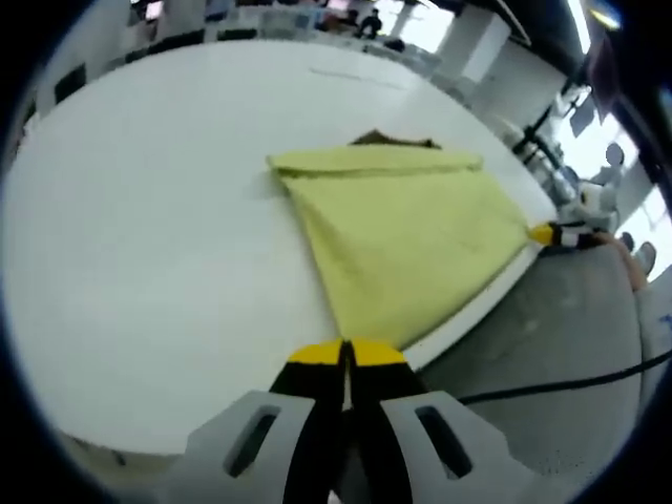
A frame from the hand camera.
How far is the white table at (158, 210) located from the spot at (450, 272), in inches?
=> about 10.2 in
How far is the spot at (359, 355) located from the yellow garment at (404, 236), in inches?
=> about 4.7 in
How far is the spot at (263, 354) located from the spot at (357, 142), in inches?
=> about 9.8 in
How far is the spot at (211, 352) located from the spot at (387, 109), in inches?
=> about 18.0 in
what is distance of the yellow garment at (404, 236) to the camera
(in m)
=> about 0.189 m
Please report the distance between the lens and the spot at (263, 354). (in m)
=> about 0.115 m
